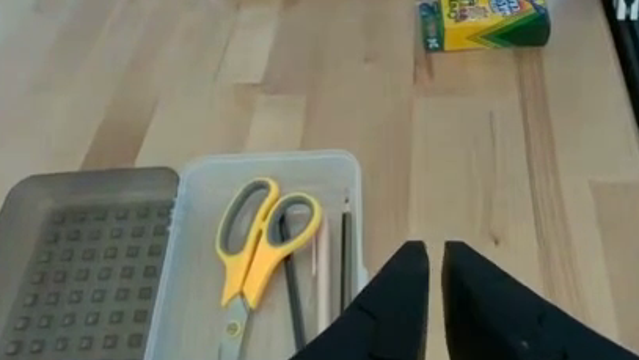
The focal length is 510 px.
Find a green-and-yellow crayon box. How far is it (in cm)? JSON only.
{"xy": [487, 13], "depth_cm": 46.1}
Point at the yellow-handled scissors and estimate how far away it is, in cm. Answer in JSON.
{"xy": [253, 258], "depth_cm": 35.1}
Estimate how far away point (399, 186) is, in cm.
40.6
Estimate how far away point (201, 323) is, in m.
0.339
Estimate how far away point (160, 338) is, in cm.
33.1
